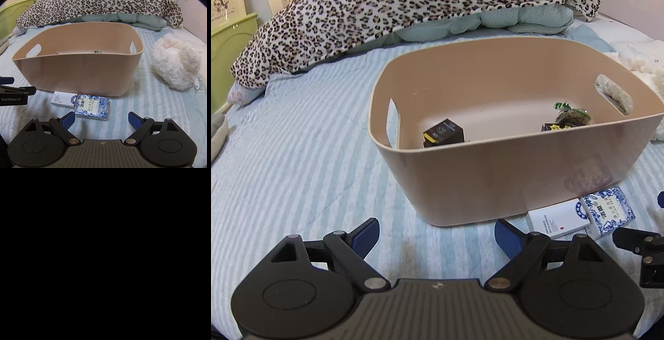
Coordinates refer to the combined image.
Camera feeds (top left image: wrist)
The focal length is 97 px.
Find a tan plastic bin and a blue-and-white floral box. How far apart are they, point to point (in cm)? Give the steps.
Tan plastic bin: pixel (80, 72), depth ≈ 14.5 cm
Blue-and-white floral box: pixel (91, 106), depth ≈ 17.7 cm
Difference across the image ≈ 6.0 cm
Depth difference = 17.7 - 14.5 = 3.2 cm
Distance = sqrt(difference across the image^2 + depth difference^2) = sqrt(6.0^2 + 3.2^2) = 6.8 cm
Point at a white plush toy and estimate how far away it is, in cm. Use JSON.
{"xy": [177, 64], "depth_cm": 18.7}
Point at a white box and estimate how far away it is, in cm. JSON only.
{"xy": [63, 99], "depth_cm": 18.9}
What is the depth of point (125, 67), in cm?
13.4
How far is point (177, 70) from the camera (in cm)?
18.9
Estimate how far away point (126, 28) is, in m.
0.223
